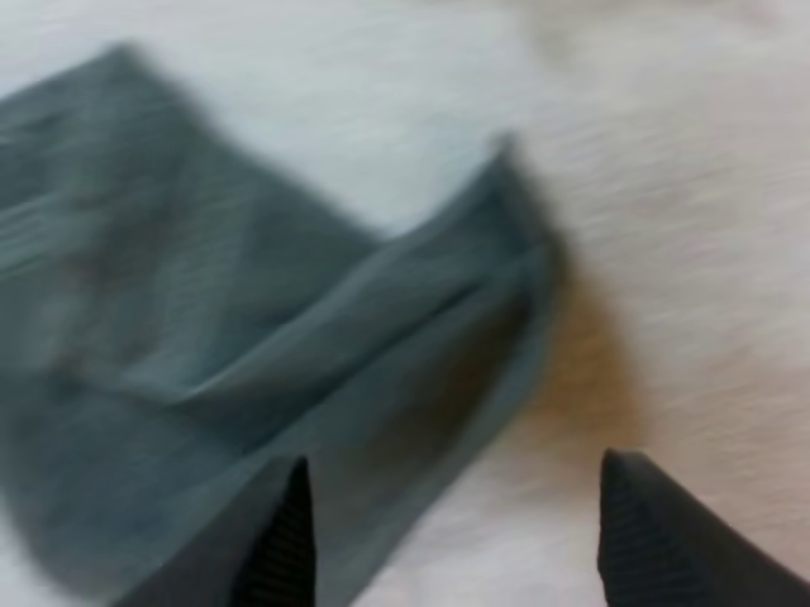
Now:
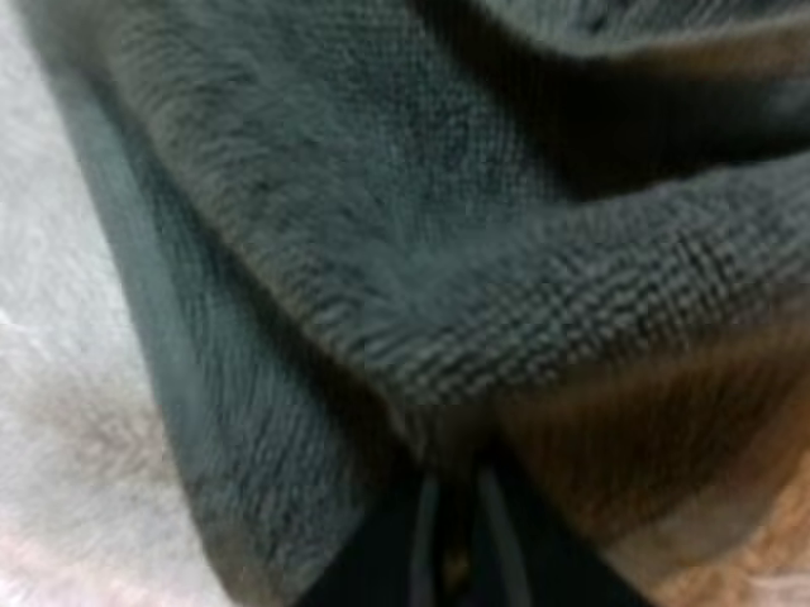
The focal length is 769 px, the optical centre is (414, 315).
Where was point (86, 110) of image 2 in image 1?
out of view
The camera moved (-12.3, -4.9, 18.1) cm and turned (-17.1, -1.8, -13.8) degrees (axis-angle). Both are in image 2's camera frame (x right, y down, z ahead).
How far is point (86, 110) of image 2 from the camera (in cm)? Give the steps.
In image 1: out of view, so can't triangulate
Depth by eye: about 17.4 cm
